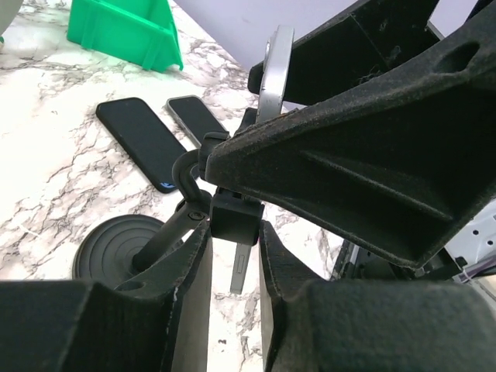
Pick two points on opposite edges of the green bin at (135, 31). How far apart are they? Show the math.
True size ~ 15.6 cm
Opposite edges: (67, 36), (177, 36)
Size in pixels = 177 - 67 = 110 px
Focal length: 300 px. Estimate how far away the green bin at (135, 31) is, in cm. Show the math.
Distance from the camera = focal length * true size / size in pixels = 300 * 15.6 / 110 = 42.5 cm
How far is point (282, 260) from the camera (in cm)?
9.4
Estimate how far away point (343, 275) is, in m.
0.486
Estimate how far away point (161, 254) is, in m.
0.268
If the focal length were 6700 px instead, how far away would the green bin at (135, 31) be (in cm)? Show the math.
Distance from the camera = focal length * true size / size in pixels = 6700 * 15.6 / 110 = 950.2 cm
